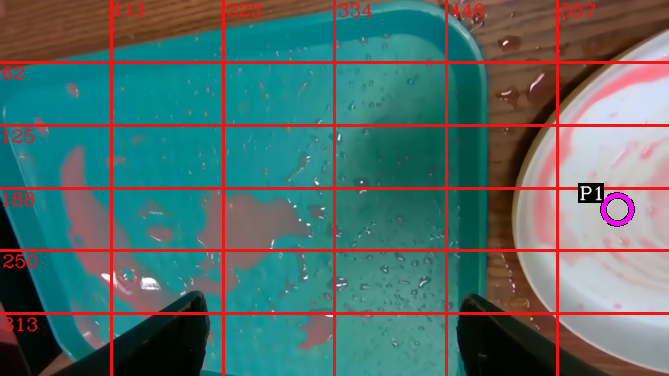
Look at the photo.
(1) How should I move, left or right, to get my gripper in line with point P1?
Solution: right
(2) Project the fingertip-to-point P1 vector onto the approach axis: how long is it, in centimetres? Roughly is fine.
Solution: roughly 9 cm
